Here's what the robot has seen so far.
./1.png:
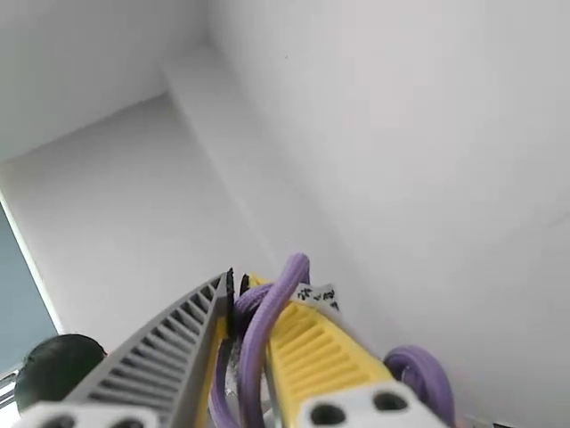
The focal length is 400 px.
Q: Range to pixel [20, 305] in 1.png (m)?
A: about 1.85m
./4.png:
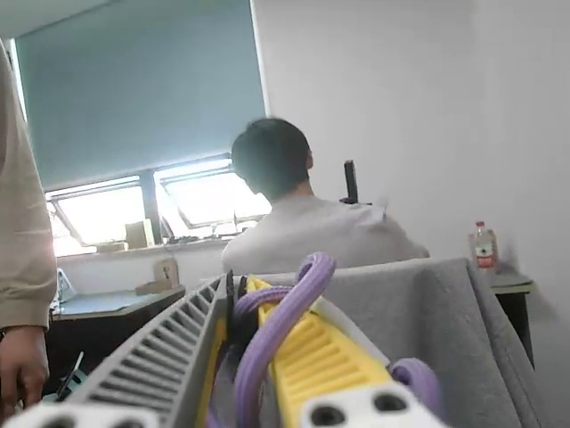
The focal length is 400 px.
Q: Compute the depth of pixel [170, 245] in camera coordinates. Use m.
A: about 2.50m
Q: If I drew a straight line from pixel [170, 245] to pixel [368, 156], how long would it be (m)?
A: about 1.33m
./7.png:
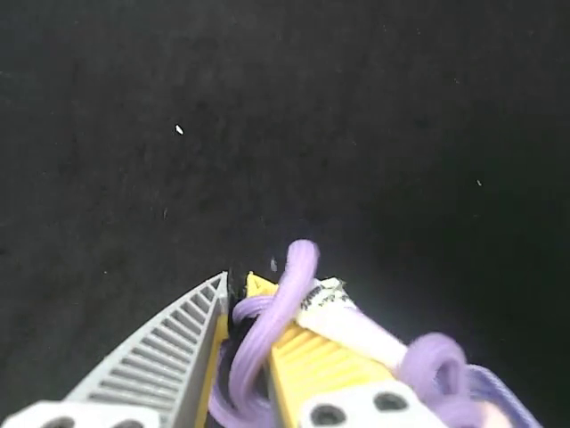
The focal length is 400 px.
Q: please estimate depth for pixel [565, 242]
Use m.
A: about 0.26m
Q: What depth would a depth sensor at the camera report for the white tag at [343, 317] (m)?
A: about 0.10m
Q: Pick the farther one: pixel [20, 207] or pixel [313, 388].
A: pixel [20, 207]
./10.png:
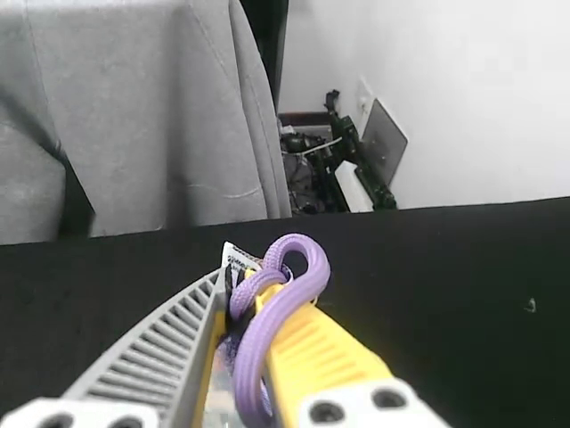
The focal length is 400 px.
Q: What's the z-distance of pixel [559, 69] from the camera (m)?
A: about 0.73m
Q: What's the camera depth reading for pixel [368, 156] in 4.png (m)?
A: about 1.87m
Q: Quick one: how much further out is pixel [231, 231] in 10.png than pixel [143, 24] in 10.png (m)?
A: about 0.10m
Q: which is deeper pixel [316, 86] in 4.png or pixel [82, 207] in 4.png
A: pixel [82, 207] in 4.png
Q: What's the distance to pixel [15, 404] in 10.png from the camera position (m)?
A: about 0.40m
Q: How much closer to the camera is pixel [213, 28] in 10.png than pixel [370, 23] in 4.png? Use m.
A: 1.29m
